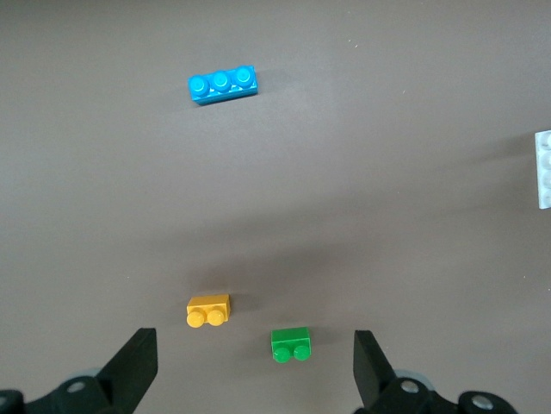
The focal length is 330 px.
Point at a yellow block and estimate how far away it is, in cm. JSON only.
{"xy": [211, 310], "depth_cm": 52.1}
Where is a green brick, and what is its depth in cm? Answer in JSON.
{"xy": [289, 342], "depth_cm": 54.1}
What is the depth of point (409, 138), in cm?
52.9
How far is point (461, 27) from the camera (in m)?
0.50
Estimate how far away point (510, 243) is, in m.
0.57
